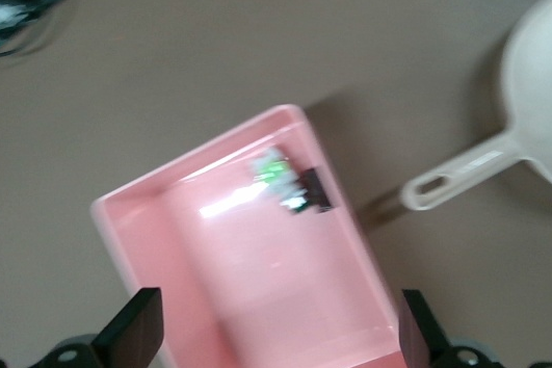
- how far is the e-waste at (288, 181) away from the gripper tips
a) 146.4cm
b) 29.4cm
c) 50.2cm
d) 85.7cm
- b) 29.4cm
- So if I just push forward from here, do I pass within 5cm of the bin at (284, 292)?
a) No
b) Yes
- a) No
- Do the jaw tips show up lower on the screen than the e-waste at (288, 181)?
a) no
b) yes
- b) yes
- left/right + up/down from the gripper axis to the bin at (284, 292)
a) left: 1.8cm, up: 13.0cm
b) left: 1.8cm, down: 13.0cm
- b) left: 1.8cm, down: 13.0cm
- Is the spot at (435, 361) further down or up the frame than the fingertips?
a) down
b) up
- a) down
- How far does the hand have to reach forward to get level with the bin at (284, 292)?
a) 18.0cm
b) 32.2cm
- b) 32.2cm
